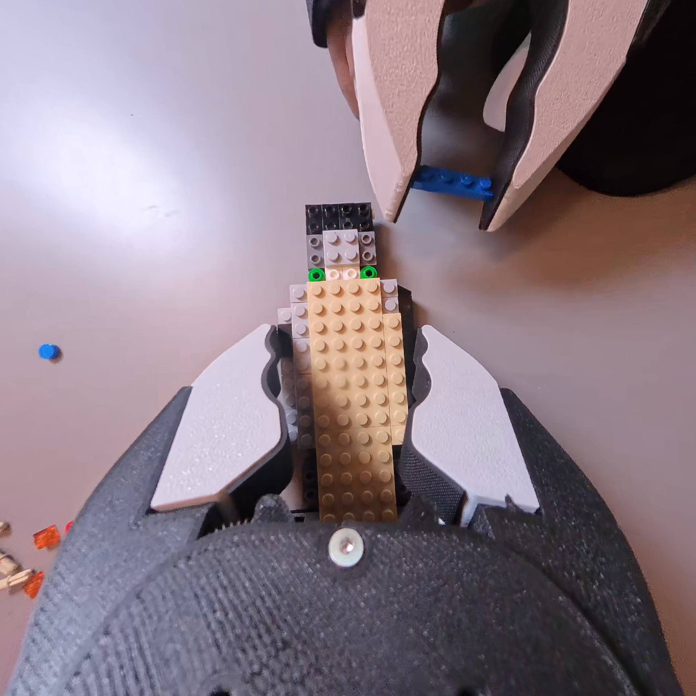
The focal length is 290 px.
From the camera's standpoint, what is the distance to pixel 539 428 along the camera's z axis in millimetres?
77

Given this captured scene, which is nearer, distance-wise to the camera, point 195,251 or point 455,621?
point 455,621

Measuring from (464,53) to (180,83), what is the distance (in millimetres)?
156

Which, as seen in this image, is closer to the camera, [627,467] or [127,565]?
[127,565]

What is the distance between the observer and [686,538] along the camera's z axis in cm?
13.5

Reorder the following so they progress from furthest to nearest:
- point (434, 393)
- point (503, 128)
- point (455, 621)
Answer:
point (503, 128), point (434, 393), point (455, 621)

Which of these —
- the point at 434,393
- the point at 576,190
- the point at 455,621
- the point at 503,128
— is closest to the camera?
the point at 455,621

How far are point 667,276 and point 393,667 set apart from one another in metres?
0.20

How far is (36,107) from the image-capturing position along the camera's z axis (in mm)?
162

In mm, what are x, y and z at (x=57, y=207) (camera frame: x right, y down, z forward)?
(-157, -76, 157)

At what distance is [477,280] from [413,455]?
0.11 metres

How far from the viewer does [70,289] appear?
0.15m

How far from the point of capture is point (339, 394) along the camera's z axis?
0.12 meters

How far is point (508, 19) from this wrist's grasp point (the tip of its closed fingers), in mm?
176

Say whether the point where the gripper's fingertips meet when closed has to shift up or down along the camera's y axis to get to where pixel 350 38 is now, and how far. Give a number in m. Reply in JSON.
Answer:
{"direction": "up", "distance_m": 0.103}

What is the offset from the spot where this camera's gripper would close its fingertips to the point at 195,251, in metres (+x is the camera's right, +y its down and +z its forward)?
(-0.080, -0.042, 0.010)

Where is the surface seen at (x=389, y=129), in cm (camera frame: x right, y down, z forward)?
(1.3, -7.0, 9.3)

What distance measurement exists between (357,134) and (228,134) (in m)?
0.07

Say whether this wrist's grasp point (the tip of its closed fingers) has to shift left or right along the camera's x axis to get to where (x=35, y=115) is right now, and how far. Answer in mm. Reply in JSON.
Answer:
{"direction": "left", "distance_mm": 173}

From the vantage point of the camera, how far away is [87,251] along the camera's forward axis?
155 mm

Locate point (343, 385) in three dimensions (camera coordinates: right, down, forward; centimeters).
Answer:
(-0.2, 1.6, 12.4)

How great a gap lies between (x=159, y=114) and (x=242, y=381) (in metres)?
0.17

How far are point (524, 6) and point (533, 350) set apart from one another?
0.17m

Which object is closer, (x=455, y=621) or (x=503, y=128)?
(x=455, y=621)

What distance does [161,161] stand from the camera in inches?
6.22

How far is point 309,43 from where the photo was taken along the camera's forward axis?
0.16m

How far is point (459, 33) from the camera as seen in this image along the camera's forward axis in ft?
0.52
